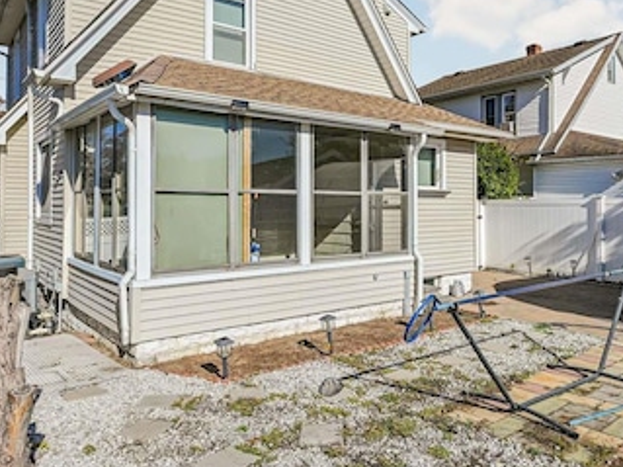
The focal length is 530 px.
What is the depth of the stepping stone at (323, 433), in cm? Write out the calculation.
Edges: (299, 435), (342, 433)
Physical size ~ 36.2 cm
Size in pixels = sqrt((342 - 299)**2 + (435 - 433)**2) = 43 px
Depth = focal length * physical size / size in pixels = 530 * 36.2 / 43 = 446.2 cm
